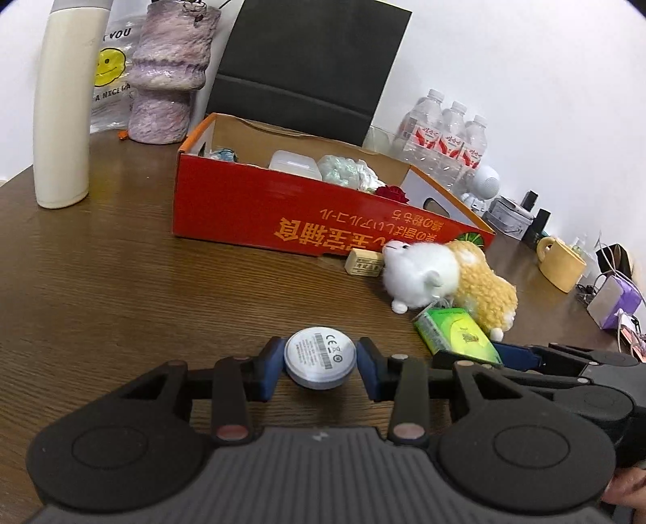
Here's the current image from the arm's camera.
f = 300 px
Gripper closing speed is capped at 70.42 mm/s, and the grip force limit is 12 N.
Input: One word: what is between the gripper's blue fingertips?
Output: Tin
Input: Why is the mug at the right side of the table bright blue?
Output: It's yellow, not blue.
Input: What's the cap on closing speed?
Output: 70.42 mm/s
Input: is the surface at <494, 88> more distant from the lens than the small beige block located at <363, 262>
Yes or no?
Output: yes
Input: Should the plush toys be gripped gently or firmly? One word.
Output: Gently
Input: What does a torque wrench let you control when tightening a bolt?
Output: The tightening torque
